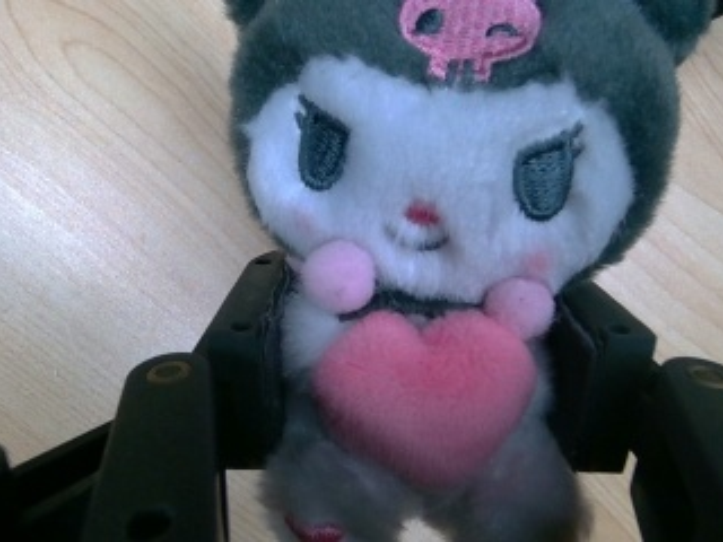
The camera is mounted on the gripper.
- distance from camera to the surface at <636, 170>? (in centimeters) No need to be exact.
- The depth is 7 centimetres.
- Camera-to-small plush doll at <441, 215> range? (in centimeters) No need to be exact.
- Around 7 centimetres.
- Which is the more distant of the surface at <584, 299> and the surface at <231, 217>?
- The more distant is the surface at <231, 217>.
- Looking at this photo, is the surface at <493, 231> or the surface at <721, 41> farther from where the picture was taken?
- Farther: the surface at <721, 41>
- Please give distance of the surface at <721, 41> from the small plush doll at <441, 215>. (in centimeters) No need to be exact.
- Looks like 18 centimetres.
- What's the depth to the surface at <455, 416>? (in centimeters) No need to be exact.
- Somewhere near 7 centimetres.
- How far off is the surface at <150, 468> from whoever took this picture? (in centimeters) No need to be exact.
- 5 centimetres or so.
